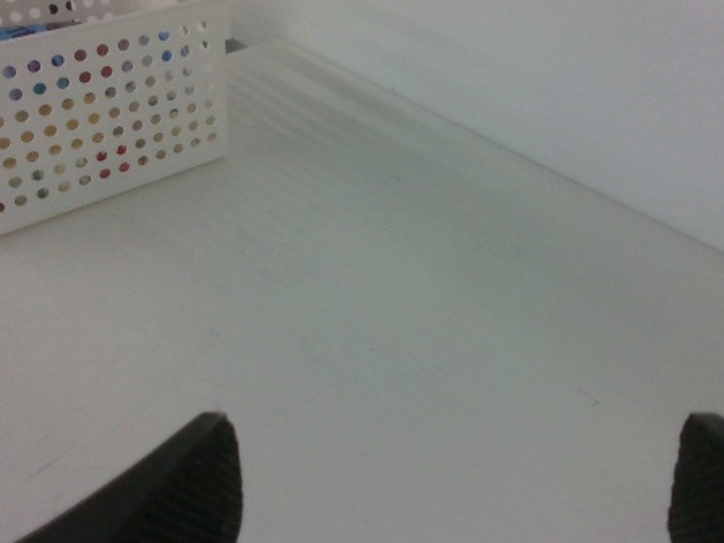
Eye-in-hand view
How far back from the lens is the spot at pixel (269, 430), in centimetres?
The spot at pixel (269, 430) sits about 42.4 centimetres away.
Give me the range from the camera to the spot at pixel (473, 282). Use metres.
Close to 0.537 metres.
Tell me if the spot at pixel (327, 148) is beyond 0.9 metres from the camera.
Nope
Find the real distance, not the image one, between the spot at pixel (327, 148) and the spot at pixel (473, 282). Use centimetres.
Roughly 22.4 centimetres.
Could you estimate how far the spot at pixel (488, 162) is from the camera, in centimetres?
Around 67.7 centimetres.
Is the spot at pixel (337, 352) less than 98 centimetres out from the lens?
Yep
